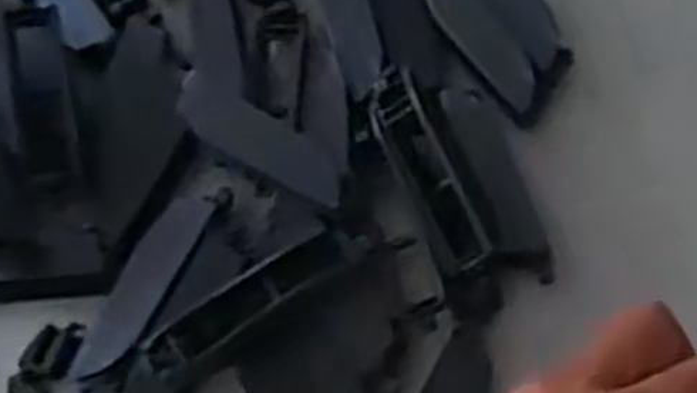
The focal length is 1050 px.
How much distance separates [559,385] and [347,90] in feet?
0.46

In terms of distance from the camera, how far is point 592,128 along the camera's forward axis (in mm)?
365

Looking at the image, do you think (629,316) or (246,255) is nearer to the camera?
(629,316)

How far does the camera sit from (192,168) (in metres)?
0.37

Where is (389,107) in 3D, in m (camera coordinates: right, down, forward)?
(0.014, -0.030, 0.349)

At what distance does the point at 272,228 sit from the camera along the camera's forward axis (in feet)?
1.17

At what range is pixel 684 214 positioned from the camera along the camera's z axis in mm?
356

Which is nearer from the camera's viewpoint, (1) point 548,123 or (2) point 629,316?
(2) point 629,316

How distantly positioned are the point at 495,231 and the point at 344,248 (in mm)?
51

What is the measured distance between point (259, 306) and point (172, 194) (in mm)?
59

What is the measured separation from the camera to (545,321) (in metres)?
0.34

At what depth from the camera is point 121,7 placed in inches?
15.43

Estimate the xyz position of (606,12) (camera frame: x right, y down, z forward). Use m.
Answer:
(0.099, -0.071, 0.394)

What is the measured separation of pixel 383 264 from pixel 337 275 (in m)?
0.01

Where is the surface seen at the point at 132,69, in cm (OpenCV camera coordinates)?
(-7.6, -4.5, 38.1)

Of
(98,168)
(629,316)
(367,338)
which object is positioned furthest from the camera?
(98,168)

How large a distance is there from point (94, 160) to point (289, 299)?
8.8 centimetres

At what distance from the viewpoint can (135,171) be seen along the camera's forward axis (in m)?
0.37

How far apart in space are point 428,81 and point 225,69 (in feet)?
0.23

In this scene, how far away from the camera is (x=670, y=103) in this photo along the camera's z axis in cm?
36.8

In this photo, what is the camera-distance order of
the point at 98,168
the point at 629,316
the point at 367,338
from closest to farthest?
the point at 629,316, the point at 367,338, the point at 98,168

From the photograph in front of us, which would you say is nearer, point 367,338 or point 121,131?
point 367,338

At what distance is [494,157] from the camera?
0.35 metres
